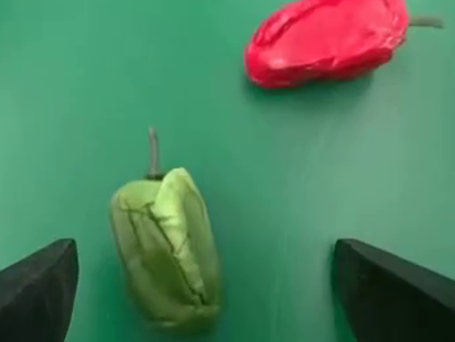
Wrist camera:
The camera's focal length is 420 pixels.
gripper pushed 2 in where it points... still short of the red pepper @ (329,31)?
No.
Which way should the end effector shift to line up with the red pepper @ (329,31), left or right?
From the hand's current position, the red pepper @ (329,31) is to the right.
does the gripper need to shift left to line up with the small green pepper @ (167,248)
Yes.
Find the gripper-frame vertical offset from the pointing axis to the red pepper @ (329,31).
The TCP, moving up or down in gripper coordinates to center on the red pepper @ (329,31), needs to go 2.2 in up.
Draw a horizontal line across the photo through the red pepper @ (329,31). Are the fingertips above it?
No.
